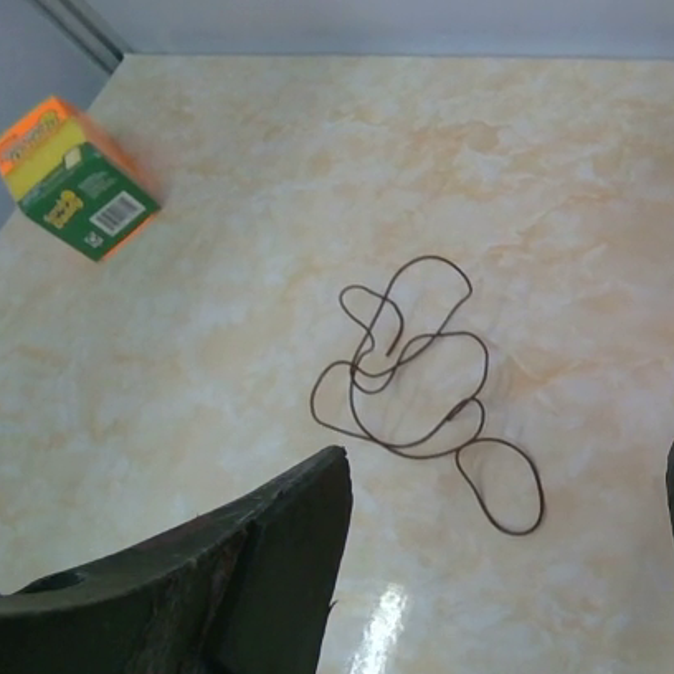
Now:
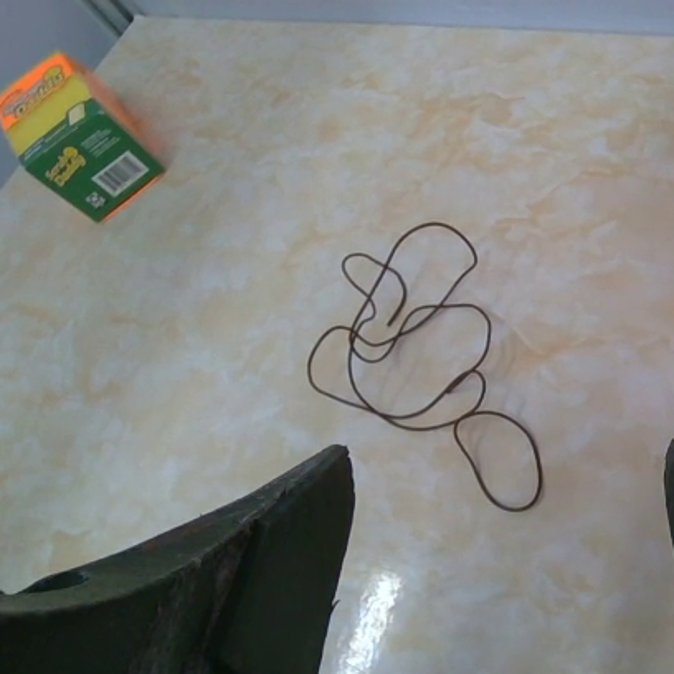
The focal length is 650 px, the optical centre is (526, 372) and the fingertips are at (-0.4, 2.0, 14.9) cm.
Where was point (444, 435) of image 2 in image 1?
[446, 462]
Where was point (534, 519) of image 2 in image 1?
[537, 542]
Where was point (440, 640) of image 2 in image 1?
[450, 665]
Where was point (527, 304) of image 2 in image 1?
[522, 330]
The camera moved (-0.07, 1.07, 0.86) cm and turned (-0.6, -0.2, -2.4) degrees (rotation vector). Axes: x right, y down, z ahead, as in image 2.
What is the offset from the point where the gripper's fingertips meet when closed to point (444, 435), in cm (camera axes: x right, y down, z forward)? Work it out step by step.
Same point in image 1: (446, 462)
Lens distortion: small
With the camera's turn undone = (446, 462) rotated by (0.6, 0.2, 2.4) degrees = (445, 452)
Parallax in y = 452 - 435 = 17 px
Pixels from centre = 452 - 372 = 80 px
Depth = (focal length * move down - pixels from centre * move ahead) / parallax = (650 * 1.07 - 80 * 0.86) / 17 = (695.5 - 68.8) / 17 = 626.7 / 17 = 36.9 cm
Right of the camera = (x - centre x) * depth / focal length = (444 - 526) * 36.9 / 650 = -4.7 cm
Down from the camera = (y - centre y) * depth / focal length = (435 - 372) * 36.9 / 650 = 3.6 cm
From the fingertips = (right, down, depth) - fingertips = (-4.7, 3.6, 36.9) - (-0.4, 2.0, 14.9) = (-4.3, 1.6, 22.0) cm
Would closing now pinch that exact spot? no
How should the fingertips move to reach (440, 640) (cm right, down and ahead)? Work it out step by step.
Same point in image 1: (450, 665)
Lens distortion: small, but there's too little parallax to triangulate reliably
Depth by eye ≈ 31.4 cm
Right of the camera = (x - centre x) * depth / focal length = (440 - 526) * 31.4 / 650 = -4.2 cm
Down from the camera = (y - centre y) * depth / focal length = (640 - 372) * 31.4 / 650 = 12.9 cm
From the fingertips = (right, down, depth) - fingertips = (-4.2, 12.9, 31.4) - (-0.4, 2.0, 14.9) = (-3.8, 10.9, 16.5) cm
Would closing now pinch that exact spot? no
